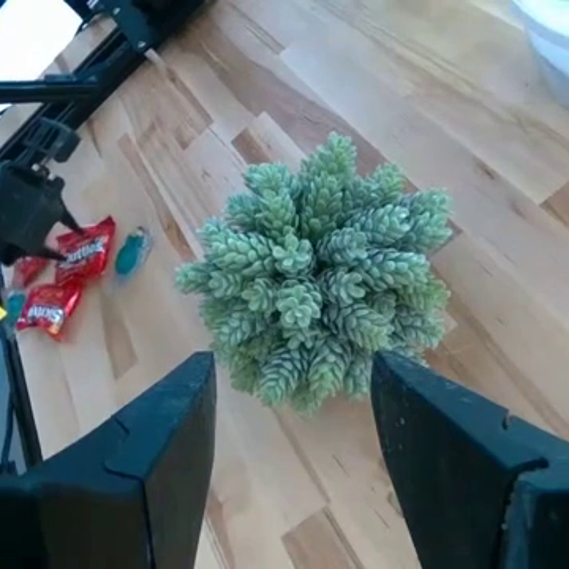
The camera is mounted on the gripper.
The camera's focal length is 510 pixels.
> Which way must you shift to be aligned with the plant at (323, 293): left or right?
right
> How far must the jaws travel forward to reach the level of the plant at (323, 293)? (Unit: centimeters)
13.8
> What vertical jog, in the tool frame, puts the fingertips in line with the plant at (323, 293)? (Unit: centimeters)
down 3.6
